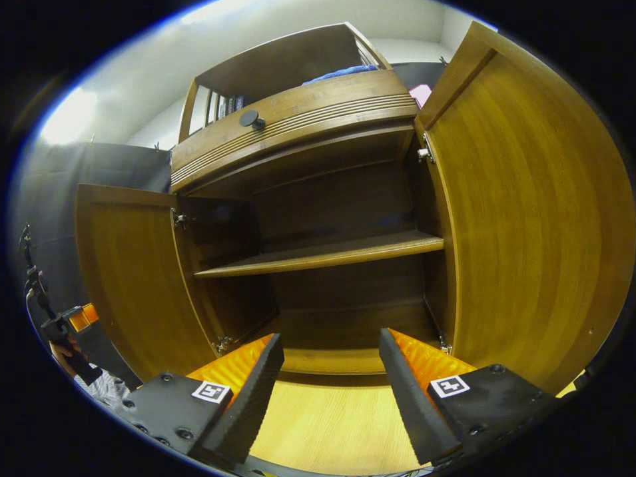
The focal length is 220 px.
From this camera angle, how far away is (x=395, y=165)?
0.590 meters

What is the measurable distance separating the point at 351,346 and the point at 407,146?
542 mm

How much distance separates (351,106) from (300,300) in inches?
27.38

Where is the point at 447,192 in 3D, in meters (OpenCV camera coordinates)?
(0.168, -0.069, 0.238)

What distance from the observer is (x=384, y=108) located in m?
0.288

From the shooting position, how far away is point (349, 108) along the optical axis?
0.307 meters

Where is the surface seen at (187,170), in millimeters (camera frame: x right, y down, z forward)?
(-339, -200, 453)

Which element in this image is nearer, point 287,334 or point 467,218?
point 467,218

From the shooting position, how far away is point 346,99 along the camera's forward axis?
1.016 ft

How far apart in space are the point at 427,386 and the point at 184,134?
98.9 cm

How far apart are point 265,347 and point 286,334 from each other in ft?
1.772

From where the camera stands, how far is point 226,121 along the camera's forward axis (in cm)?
40.1

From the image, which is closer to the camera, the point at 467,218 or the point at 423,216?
the point at 467,218

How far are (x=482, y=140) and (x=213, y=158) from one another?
0.486m

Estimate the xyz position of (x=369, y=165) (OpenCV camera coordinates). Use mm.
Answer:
(156, -253, 603)

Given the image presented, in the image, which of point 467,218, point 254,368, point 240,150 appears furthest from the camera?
point 240,150

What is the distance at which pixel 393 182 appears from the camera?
60.3cm

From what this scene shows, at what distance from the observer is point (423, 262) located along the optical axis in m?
0.550

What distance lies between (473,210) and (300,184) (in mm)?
583

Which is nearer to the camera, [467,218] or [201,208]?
[467,218]

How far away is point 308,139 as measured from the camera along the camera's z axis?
345 millimetres

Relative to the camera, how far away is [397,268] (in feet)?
2.046

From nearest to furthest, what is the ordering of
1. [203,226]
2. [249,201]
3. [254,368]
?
[254,368] < [203,226] < [249,201]
